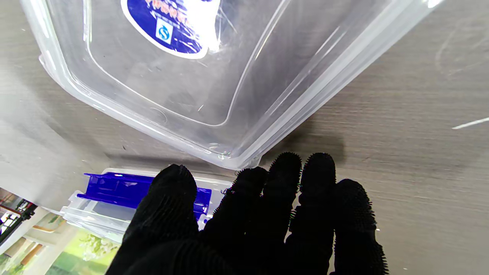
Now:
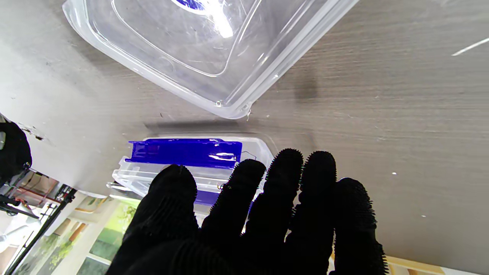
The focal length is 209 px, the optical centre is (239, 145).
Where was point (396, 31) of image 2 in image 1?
[391, 98]
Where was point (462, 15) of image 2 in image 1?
[468, 91]
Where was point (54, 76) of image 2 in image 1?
out of view
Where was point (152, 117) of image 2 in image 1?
[114, 148]
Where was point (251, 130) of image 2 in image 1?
[225, 173]
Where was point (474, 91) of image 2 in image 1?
[471, 166]
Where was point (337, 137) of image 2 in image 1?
hidden
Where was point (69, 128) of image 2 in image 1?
[22, 147]
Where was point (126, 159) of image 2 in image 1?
[78, 195]
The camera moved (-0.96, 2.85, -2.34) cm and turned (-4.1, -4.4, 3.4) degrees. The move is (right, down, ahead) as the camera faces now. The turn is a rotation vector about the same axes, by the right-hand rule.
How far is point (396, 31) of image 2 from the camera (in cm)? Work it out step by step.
Match in image 1: (391, 98)
Lens distortion: small
Without the rotation = (391, 98) rotated by (4.1, 4.4, -3.4) degrees = (417, 68)
Shift in y = 68 - 31 = 37 px
Pixels from centre = 68 - 145 = -77 px
Depth = (focal length × move down - pixels from centre × move ahead) / shift = (209 × 2.85 - (-77) × (-2.34)) / 37 = (595.65 - 180.18) / 37 = 415.47 / 37 = 11.2 cm
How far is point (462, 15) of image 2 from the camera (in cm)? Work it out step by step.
Match in image 1: (468, 91)
Lens distortion: too large to triangulate
Depth by eye ≈ 9.5 cm
